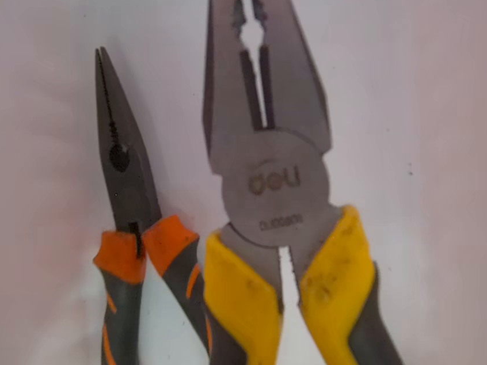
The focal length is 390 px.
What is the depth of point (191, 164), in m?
0.157
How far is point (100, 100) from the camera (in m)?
0.148
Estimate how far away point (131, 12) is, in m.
0.152
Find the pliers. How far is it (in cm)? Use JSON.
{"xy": [145, 235], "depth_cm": 15.2}
